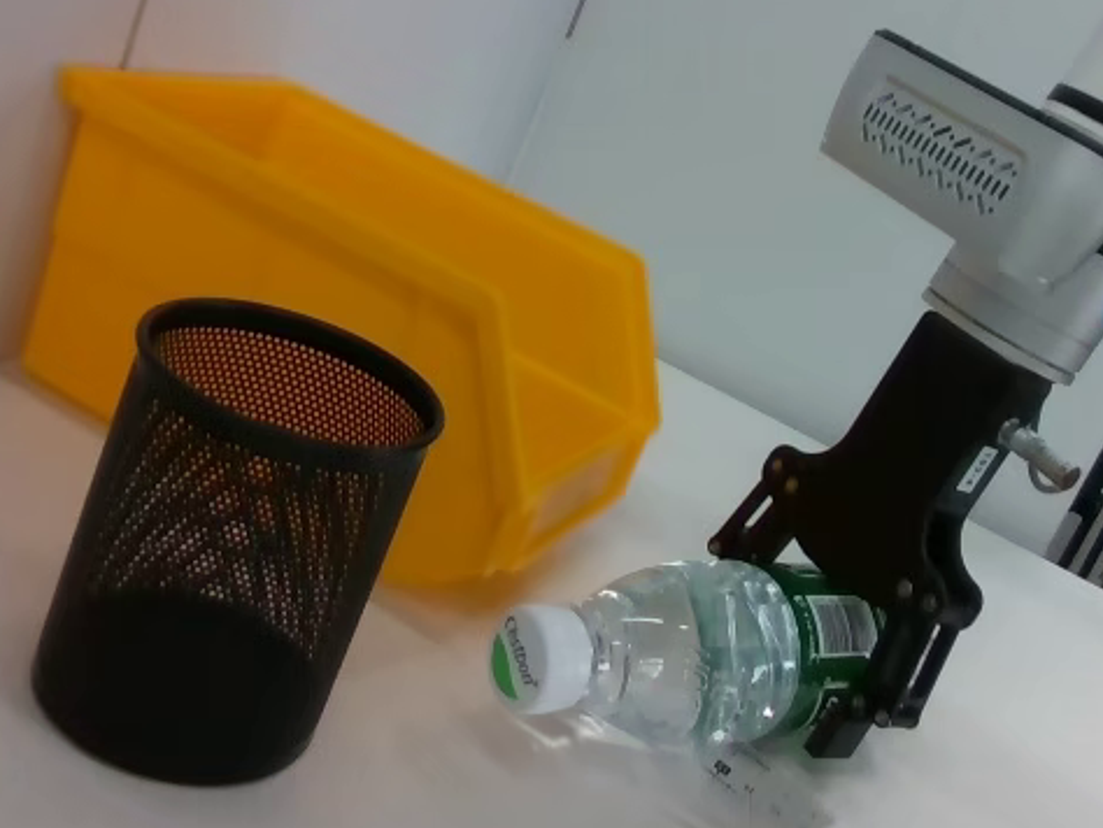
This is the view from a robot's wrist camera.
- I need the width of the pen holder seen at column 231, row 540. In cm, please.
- 7.6 cm.
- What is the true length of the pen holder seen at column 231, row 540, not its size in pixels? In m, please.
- 0.128 m.
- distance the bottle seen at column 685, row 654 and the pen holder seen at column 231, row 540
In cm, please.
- 15.8 cm.
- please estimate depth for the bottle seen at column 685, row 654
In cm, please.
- 44.3 cm.
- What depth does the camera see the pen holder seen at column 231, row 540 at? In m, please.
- 0.350 m.
